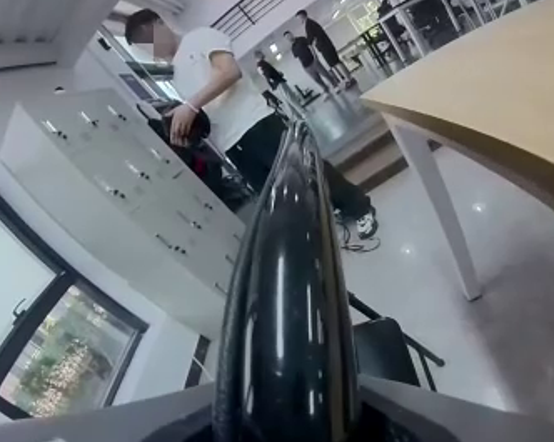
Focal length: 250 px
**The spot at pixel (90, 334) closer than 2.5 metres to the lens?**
Yes.

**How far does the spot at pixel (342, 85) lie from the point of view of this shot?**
Approximately 4.59 metres.

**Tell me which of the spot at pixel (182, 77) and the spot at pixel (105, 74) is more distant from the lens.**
The spot at pixel (105, 74).

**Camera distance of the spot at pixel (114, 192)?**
Approximately 1.27 metres.

